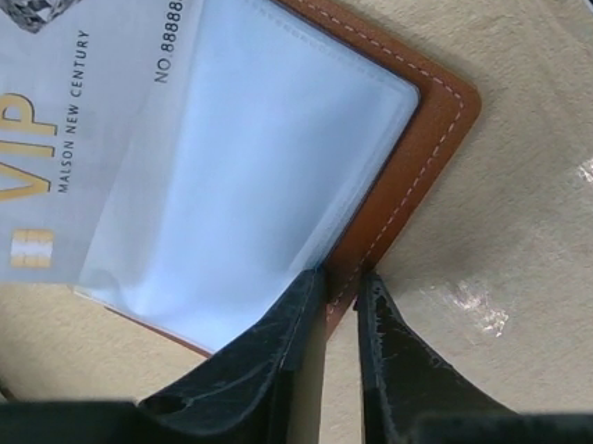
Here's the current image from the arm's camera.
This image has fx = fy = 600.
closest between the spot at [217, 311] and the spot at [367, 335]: the spot at [367, 335]
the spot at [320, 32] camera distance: 121 mm
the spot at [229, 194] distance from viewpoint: 142 mm
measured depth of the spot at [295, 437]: 84 mm
